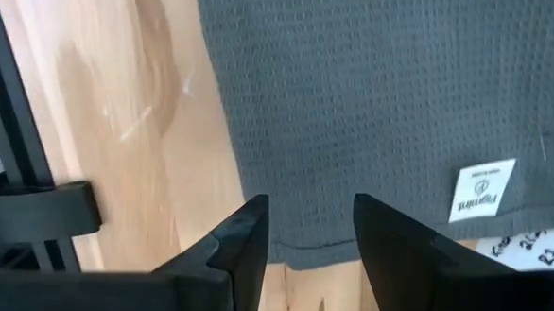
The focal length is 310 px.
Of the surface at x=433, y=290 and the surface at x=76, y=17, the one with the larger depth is the surface at x=76, y=17.
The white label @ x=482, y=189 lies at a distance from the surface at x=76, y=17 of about 18.9 centimetres.
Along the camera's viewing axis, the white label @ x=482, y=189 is 13.1 centimetres out.
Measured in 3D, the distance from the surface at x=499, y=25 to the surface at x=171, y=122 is 14.6 centimetres.
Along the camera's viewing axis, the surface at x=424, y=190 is 13.2 centimetres out.
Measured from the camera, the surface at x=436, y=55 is 12.0 centimetres away.
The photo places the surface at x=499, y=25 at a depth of 11.9 centimetres.
